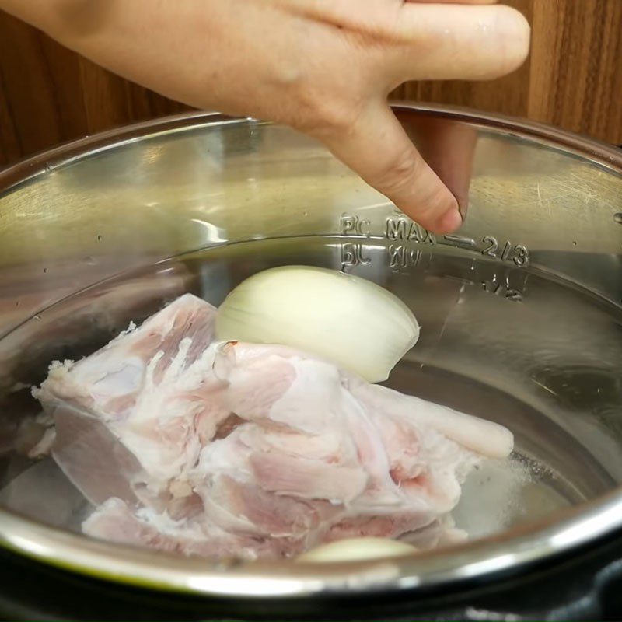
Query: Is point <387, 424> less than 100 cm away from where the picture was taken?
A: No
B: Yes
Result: B: Yes
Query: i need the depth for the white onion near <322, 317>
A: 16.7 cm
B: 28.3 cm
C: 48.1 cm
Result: C: 48.1 cm
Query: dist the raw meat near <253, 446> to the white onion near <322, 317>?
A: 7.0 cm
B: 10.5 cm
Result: A: 7.0 cm
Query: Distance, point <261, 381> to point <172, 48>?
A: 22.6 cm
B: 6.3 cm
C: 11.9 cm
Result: C: 11.9 cm
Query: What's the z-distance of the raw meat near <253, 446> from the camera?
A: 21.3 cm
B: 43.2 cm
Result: B: 43.2 cm
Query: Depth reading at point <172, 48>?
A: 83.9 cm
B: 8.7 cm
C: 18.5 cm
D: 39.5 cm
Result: D: 39.5 cm
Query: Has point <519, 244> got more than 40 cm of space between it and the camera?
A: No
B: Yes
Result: B: Yes
